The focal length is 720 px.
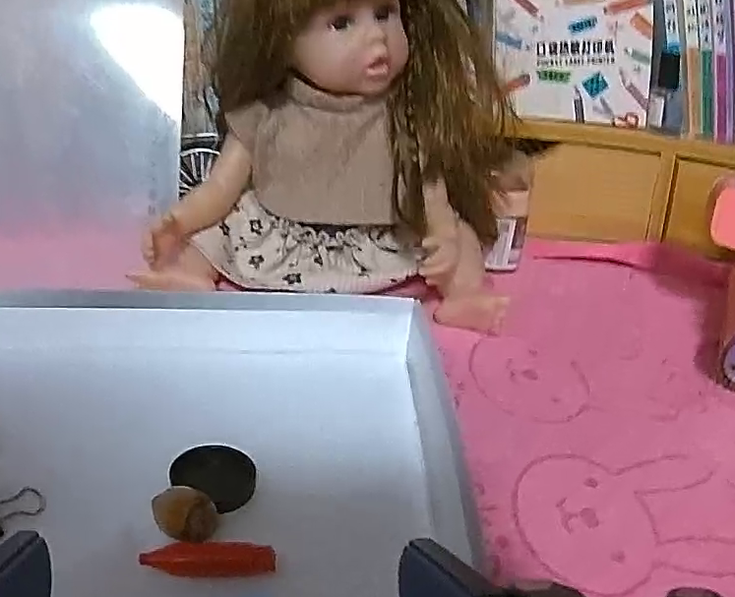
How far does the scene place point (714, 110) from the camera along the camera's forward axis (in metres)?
0.49

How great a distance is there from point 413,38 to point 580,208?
18.1cm

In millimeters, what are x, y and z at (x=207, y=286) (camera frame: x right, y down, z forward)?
(-90, -7, 406)

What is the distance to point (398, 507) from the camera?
0.27 meters

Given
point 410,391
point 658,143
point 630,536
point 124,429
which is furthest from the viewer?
point 658,143

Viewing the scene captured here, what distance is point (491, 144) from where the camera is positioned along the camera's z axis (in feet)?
1.41

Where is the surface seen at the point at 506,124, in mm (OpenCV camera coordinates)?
(92, -112, 462)

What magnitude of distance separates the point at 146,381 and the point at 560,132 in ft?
1.05

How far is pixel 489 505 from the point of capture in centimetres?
27.8

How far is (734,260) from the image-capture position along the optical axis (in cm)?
50.0

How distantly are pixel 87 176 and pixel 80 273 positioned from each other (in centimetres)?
6.1

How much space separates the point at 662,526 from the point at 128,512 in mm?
211

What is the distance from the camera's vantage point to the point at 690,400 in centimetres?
35.5

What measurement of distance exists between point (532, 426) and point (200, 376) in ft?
0.51

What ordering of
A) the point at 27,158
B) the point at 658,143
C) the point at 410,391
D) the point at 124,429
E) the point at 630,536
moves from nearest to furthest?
1. the point at 630,536
2. the point at 124,429
3. the point at 410,391
4. the point at 27,158
5. the point at 658,143

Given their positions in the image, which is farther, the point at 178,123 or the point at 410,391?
the point at 178,123

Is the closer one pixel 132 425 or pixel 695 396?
pixel 132 425

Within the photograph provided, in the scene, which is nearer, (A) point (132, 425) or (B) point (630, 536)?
(B) point (630, 536)

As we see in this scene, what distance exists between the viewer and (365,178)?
0.42 metres

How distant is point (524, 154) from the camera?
1.501 ft

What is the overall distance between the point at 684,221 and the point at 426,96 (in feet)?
0.74

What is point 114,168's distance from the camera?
1.406 ft

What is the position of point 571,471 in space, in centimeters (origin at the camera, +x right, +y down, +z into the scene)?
(8.9, 7.1, 30.0)
